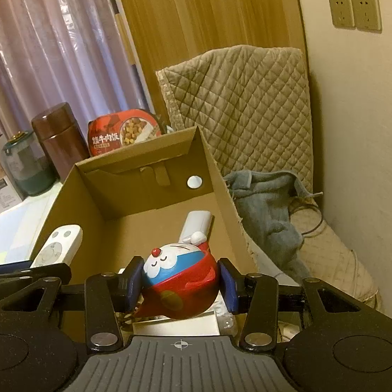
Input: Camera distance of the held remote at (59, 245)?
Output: 19.7 cm
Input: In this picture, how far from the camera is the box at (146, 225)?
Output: 43.4 cm
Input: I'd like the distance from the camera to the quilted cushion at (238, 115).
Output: 67.5 cm
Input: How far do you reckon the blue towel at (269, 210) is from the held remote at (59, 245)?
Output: 64.6 cm
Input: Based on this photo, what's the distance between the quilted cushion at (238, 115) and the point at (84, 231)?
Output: 49.3 cm
